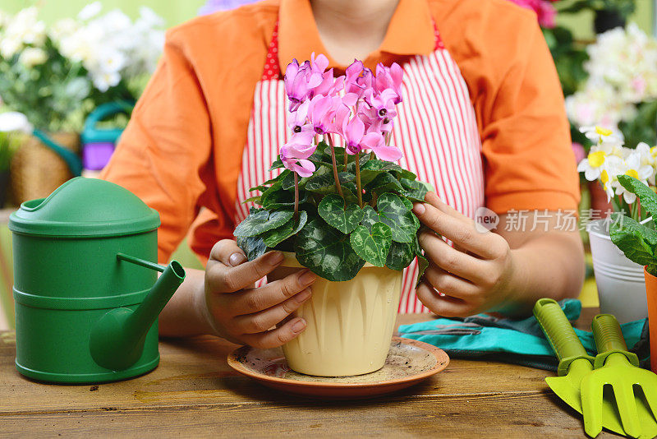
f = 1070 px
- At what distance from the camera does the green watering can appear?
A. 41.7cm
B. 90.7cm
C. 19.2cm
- B. 90.7cm
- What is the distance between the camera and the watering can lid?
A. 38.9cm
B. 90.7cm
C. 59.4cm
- B. 90.7cm
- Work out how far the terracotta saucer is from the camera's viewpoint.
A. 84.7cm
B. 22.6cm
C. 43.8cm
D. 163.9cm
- A. 84.7cm
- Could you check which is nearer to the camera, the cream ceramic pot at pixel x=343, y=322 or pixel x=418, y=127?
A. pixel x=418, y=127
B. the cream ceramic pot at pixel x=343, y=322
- B. the cream ceramic pot at pixel x=343, y=322
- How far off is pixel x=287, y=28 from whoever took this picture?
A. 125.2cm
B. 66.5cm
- A. 125.2cm
